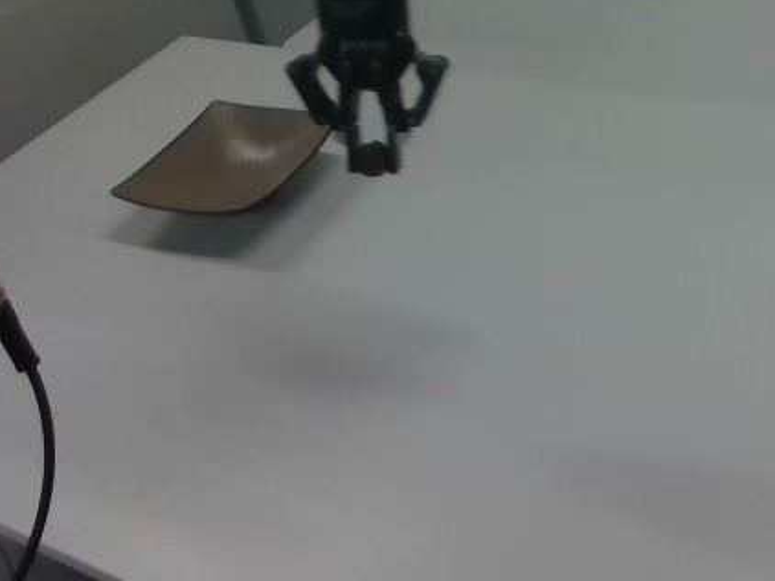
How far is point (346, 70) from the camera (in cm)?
91.0
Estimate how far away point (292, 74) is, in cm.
92.5
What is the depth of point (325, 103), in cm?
95.1
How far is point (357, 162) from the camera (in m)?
0.95
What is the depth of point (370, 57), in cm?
91.2
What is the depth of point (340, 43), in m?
0.91
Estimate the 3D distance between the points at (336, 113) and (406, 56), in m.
0.09
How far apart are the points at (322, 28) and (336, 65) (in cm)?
3.8
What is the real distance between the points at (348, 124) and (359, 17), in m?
0.10
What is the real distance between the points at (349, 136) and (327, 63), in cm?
6.5
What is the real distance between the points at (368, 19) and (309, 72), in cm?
8.8
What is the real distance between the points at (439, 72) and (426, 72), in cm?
1.1
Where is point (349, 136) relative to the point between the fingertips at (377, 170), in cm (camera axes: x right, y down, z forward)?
-2.0, -2.8, -1.9
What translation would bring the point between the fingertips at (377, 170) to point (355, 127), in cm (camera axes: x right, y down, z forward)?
-1.7, -3.6, -1.2
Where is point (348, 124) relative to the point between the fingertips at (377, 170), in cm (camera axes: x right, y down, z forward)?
-2.1, -3.9, -2.4
